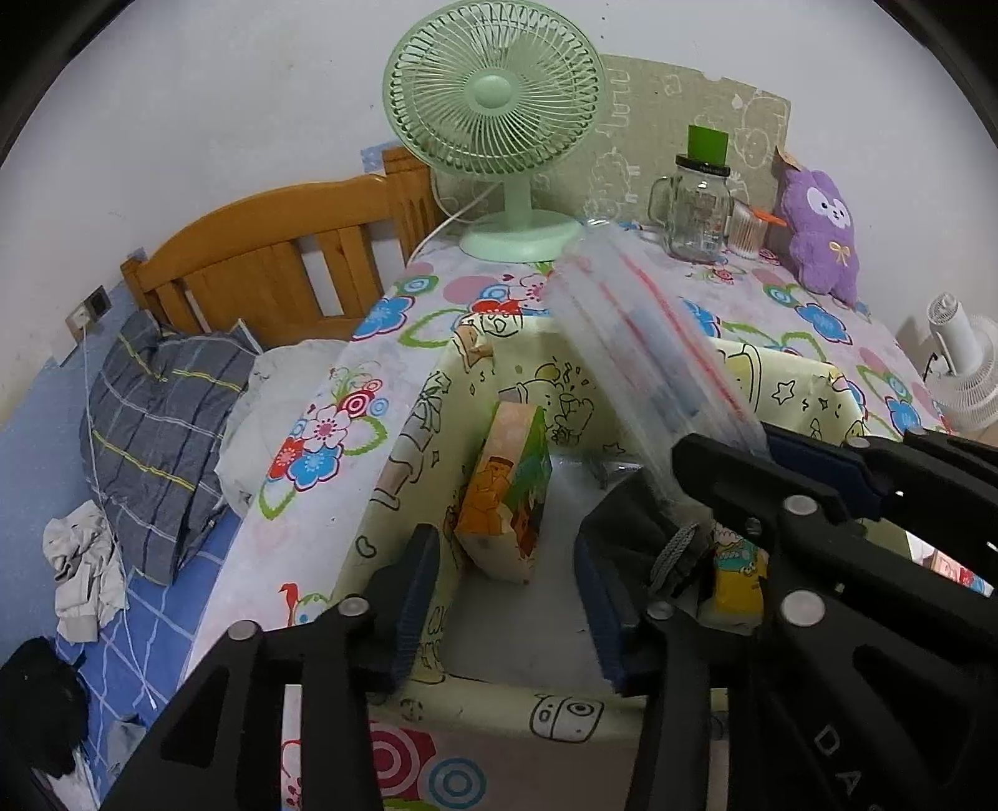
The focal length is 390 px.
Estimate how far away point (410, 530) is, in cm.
12.4
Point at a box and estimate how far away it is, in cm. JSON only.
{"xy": [507, 488], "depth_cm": 15.1}
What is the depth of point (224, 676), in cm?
4.9
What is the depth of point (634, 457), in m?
0.206
